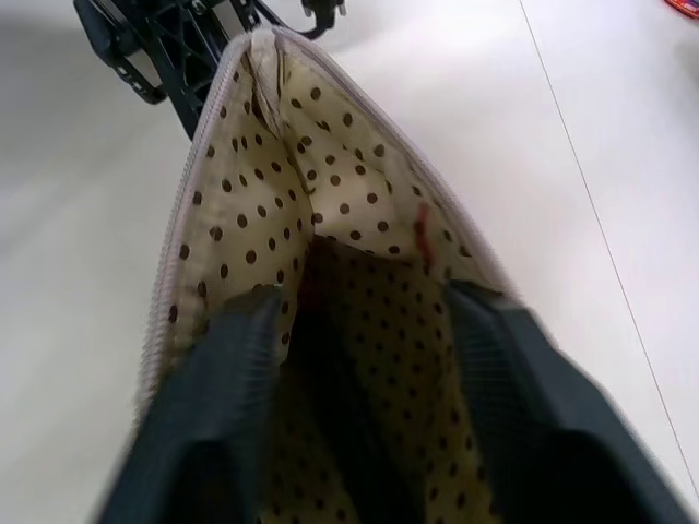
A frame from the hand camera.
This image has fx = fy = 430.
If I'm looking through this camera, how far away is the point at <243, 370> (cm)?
6.5 centimetres
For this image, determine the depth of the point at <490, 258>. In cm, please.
9.6 centimetres
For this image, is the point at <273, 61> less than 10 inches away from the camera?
yes
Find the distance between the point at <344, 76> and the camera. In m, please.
0.108 metres
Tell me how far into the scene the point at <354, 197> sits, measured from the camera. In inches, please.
5.4 inches
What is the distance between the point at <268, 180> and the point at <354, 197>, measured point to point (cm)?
3.0 centimetres
